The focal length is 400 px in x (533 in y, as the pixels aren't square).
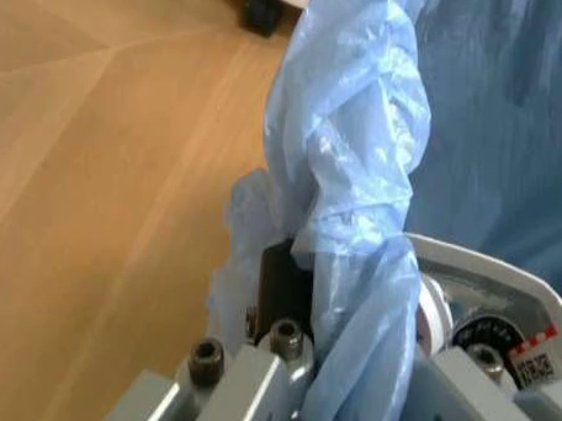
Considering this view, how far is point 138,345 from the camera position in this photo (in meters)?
0.406

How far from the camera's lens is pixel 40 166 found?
461 millimetres

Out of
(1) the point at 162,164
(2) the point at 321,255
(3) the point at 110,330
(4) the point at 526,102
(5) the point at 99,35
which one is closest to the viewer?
(2) the point at 321,255

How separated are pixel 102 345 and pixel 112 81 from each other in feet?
0.845

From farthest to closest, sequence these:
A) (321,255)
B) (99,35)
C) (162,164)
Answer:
(99,35), (162,164), (321,255)

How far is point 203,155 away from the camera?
0.498 metres

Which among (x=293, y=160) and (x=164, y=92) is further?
(x=164, y=92)

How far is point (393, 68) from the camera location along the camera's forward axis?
4.34 inches

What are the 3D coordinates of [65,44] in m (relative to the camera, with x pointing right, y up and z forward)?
(-0.282, 0.162, 0.530)

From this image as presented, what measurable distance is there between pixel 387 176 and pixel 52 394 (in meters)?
0.397

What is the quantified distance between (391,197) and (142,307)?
372 millimetres

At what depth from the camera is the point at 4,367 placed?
38.0 cm

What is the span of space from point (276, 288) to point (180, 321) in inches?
13.37

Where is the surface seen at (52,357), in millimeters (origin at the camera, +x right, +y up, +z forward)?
(-227, -110, 391)

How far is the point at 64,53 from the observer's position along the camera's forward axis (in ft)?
1.723

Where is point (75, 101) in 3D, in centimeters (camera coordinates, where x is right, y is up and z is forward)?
(-25.5, 10.1, 50.0)

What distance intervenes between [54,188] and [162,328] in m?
0.177

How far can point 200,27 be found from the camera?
0.575 metres

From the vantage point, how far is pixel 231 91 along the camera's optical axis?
54.1 centimetres

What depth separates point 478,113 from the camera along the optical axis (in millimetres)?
200

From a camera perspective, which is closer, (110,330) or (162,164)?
(110,330)

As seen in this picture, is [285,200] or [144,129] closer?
[285,200]

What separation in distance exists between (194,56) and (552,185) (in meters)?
0.463
